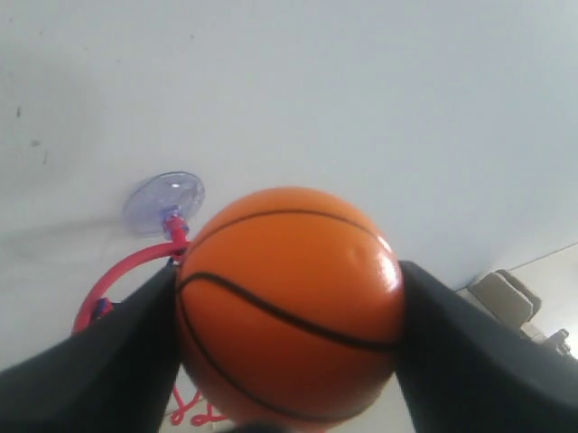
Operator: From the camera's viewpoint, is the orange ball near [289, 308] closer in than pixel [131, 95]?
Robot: yes
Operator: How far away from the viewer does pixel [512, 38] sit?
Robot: I'd say 26.9 centimeters.
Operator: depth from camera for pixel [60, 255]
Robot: 18.9 centimeters, roughly.
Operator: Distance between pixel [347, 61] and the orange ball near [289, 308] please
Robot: 14.1 centimeters or so.
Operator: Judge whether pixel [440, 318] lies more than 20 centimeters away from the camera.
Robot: no
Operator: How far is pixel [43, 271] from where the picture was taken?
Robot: It's roughly 19.0 centimeters from the lens.
